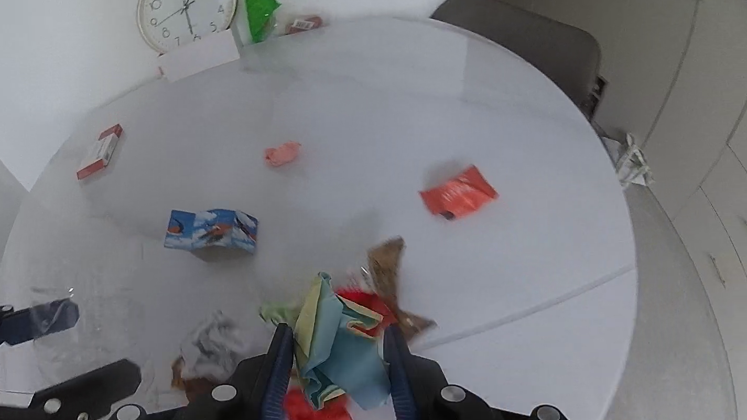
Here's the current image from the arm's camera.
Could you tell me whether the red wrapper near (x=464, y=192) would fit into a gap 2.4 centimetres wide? Nope.
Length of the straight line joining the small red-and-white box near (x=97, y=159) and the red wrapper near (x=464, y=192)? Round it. Approx. 65 centimetres.
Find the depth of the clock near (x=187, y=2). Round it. Approx. 52 centimetres.
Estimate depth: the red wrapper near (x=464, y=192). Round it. Approx. 32 centimetres.
